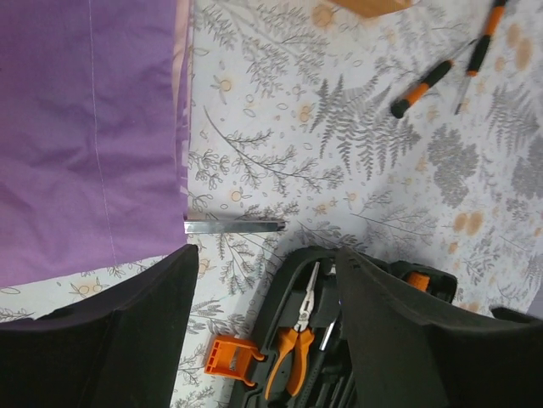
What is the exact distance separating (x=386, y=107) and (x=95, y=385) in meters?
0.346

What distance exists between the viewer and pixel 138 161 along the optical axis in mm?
213

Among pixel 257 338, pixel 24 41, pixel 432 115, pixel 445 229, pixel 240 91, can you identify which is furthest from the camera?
pixel 445 229

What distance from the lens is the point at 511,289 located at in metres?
0.635

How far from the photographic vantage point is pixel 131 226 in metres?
0.210

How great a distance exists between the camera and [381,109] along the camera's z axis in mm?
339

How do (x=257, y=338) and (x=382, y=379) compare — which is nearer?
(x=382, y=379)

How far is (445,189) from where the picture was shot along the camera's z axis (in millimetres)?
433

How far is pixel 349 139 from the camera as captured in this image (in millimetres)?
329

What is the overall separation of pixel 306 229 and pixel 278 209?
4.2 centimetres

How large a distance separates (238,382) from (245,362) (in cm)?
2.5

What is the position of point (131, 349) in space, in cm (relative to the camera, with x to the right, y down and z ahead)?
(-3.4, 3.4, 7.8)

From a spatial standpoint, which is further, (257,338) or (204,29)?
(257,338)

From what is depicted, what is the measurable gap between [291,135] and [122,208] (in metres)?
0.155

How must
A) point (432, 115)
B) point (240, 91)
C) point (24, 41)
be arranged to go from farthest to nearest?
point (432, 115), point (240, 91), point (24, 41)

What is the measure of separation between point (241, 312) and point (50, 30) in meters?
0.260

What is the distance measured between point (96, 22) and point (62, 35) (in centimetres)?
2.0

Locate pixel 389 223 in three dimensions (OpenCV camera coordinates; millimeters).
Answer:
(138, 17, 394)

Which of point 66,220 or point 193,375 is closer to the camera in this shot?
point 66,220

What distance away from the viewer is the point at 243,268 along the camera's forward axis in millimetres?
307

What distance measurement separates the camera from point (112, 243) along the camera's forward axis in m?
0.207

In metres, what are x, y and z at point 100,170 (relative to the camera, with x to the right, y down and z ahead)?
(-0.106, -0.023, 0.200)

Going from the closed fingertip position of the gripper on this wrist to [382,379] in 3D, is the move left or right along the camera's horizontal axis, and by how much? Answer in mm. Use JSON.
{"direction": "right", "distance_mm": 32}

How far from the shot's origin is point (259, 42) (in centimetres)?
25.7

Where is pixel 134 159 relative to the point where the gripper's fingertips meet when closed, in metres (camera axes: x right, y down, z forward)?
(-0.086, -0.050, 0.062)

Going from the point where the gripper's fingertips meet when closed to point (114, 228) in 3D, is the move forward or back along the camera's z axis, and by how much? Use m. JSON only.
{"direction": "forward", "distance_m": 0.056}

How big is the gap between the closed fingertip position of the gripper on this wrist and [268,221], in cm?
15.2
